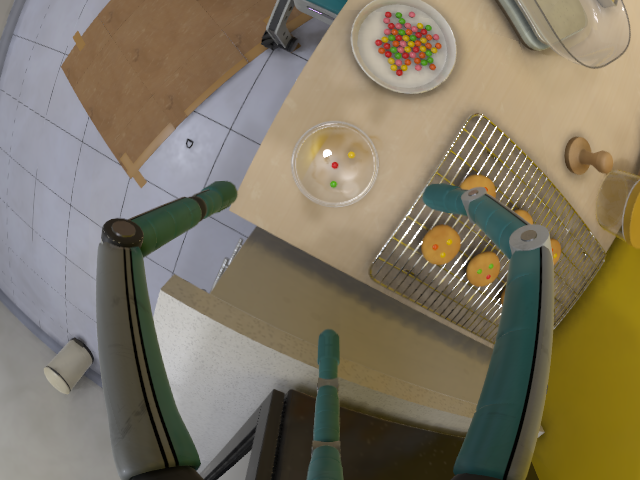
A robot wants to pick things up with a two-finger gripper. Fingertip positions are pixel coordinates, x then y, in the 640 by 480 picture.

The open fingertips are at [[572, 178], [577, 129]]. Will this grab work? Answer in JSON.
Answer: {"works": false, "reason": "misses"}

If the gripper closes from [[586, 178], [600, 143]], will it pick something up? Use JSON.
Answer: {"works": true}

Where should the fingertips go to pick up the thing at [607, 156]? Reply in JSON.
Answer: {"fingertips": [[590, 177], [595, 141]]}

